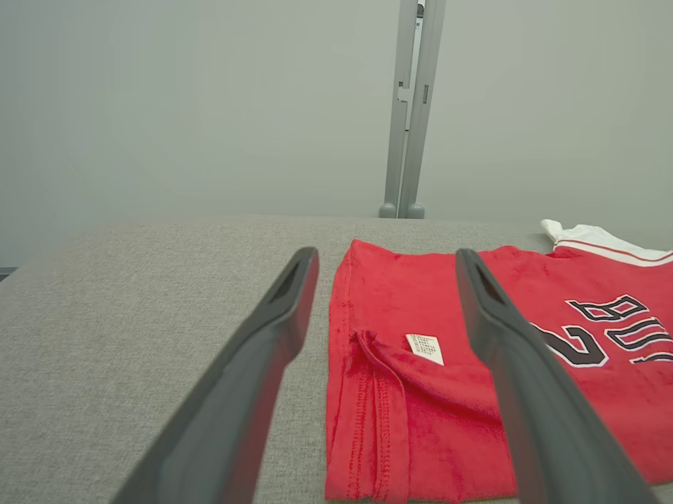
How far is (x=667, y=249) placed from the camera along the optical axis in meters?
0.41

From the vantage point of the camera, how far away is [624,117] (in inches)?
26.40

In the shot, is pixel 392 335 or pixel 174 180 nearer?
pixel 392 335

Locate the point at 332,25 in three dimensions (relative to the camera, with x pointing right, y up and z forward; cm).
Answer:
(-0.7, 40.7, 60.0)

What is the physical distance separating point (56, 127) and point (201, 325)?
663 millimetres

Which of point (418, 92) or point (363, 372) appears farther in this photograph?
point (418, 92)

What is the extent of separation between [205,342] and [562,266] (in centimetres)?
35.6

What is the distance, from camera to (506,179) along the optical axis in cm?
75.8

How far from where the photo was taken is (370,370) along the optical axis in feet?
0.78

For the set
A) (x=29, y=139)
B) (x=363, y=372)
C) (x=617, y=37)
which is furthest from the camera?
(x=29, y=139)

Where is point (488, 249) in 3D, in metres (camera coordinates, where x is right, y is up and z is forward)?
(0.181, 0.003, 0.390)

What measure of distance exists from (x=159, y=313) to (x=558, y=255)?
16.14 inches

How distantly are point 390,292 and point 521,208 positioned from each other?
0.65 meters

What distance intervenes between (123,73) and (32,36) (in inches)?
6.01

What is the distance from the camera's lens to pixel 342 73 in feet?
2.12

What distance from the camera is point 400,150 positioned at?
2.390 ft

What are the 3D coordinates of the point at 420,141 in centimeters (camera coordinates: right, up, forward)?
(18.2, 24.0, 71.5)

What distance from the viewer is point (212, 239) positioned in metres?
0.41

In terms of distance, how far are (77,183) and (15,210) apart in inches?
6.45

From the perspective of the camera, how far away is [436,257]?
1.208 ft

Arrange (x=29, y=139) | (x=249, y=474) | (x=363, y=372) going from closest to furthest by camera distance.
(x=249, y=474)
(x=363, y=372)
(x=29, y=139)

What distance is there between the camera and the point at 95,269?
368 millimetres

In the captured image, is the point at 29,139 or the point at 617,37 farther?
the point at 29,139
